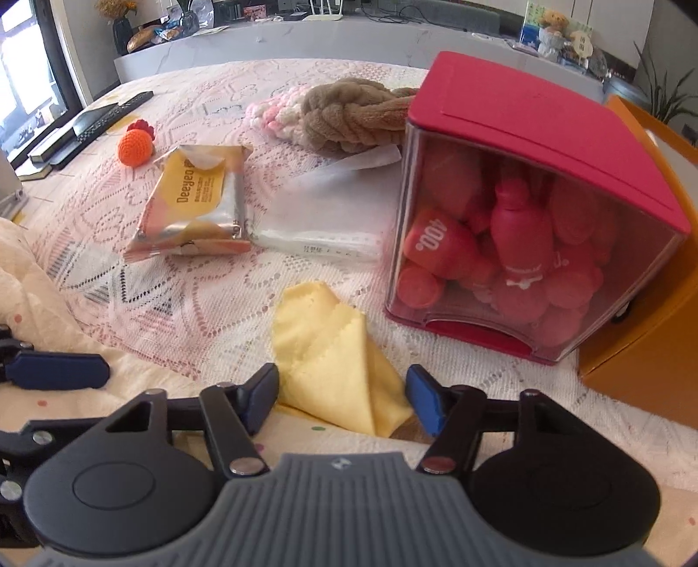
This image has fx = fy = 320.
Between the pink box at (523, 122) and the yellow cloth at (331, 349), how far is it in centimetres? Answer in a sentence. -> The distance of the yellow cloth at (331, 349) from the pink box at (523, 122) is about 13 centimeters.
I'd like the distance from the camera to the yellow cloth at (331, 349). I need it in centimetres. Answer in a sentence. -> The estimated depth of the yellow cloth at (331, 349) from the camera is 15 centimeters.
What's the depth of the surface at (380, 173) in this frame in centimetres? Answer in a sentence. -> The camera sees the surface at (380, 173) at a depth of 26 centimeters.
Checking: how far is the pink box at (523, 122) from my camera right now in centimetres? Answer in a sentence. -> The z-distance from the camera to the pink box at (523, 122) is 10 centimeters.
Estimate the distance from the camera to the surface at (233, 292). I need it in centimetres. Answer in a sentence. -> The surface at (233, 292) has a depth from the camera of 19 centimeters.
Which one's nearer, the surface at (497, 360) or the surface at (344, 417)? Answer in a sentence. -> Checking the surface at (497, 360) against the surface at (344, 417), the one with less depth is the surface at (344, 417).
